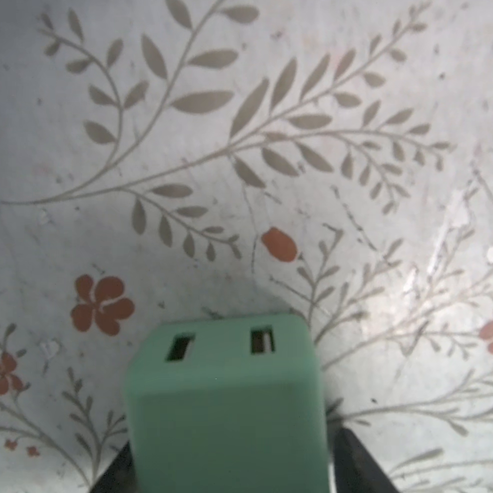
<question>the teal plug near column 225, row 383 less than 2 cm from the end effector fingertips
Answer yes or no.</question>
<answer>no</answer>
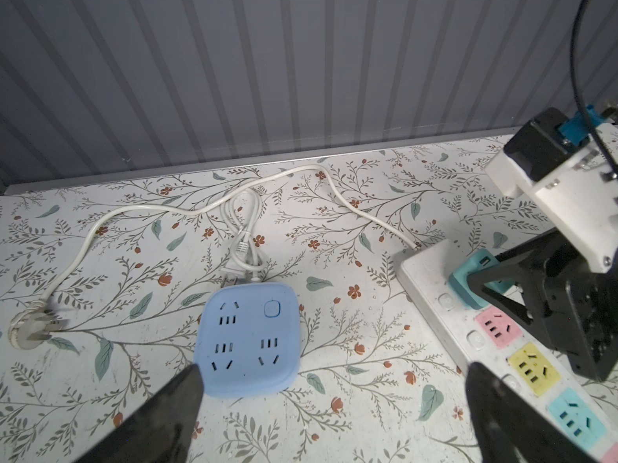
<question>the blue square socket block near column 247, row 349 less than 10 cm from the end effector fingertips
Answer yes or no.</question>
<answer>no</answer>
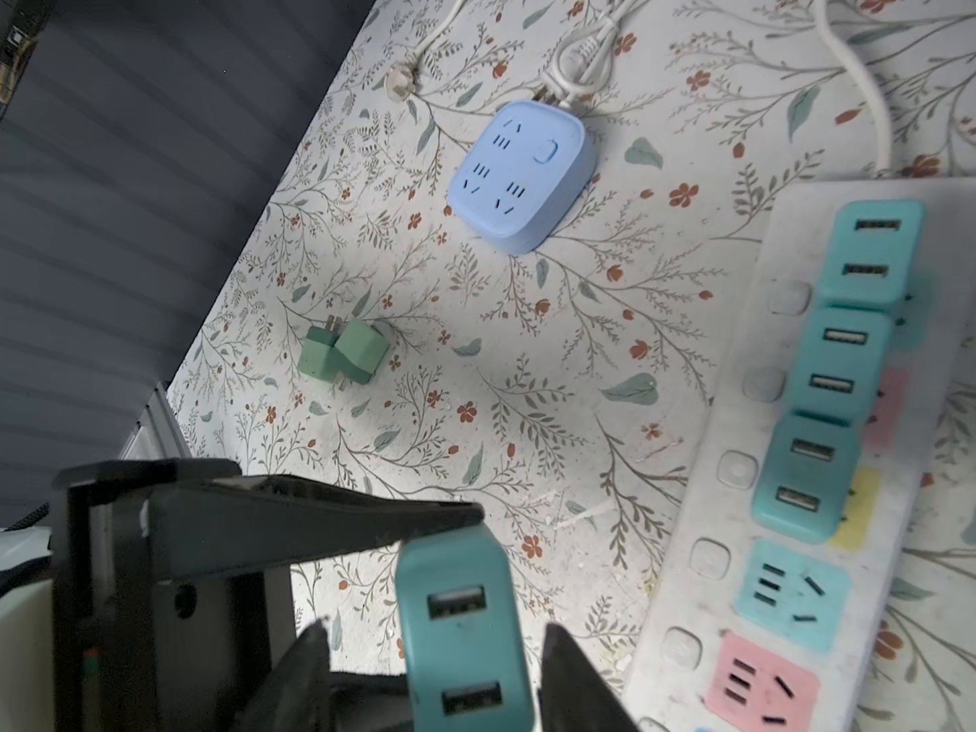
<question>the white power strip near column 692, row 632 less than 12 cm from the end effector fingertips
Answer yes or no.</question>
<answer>no</answer>
